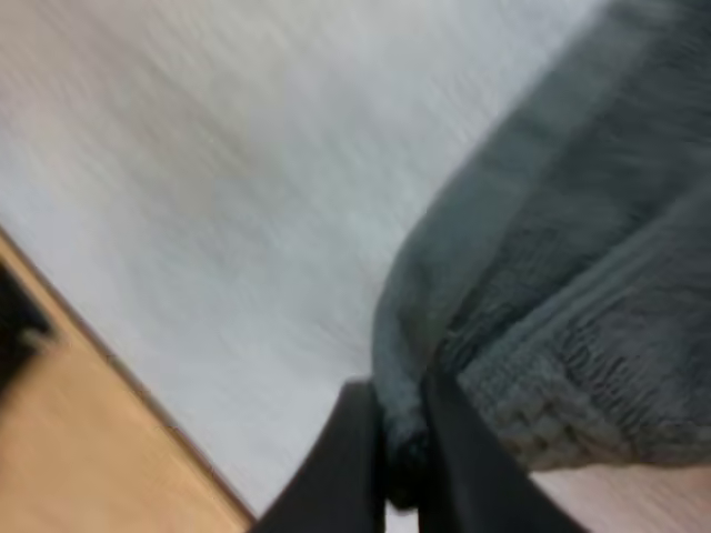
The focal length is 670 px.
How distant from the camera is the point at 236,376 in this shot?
0.281 meters

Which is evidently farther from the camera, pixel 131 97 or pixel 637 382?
pixel 131 97

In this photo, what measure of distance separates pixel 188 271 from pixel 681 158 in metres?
0.195

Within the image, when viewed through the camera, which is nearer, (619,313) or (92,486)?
(619,313)

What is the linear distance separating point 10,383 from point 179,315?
3.87 inches

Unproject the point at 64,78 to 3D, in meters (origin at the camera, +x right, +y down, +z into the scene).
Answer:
(-0.138, -0.092, 0.315)

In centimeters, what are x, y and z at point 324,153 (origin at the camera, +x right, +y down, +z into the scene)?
(-1.5, -4.9, 26.7)

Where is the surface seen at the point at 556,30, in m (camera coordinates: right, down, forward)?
(0.066, -0.085, 0.235)

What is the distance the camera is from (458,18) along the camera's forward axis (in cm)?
24.7

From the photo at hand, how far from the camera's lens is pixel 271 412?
0.903 ft

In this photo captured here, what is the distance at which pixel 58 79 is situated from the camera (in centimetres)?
31.6

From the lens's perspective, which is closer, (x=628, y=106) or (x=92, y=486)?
(x=628, y=106)

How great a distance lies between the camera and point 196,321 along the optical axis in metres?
0.288

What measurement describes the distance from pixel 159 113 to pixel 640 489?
24.0 cm

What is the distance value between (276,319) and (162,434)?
7.4cm

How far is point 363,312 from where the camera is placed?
0.854 feet

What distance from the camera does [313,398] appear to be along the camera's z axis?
0.269 metres

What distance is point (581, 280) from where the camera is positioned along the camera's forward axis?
0.777ft

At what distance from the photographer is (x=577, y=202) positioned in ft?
0.784

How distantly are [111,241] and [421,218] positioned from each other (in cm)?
14.4

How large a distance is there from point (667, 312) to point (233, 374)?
0.547 ft
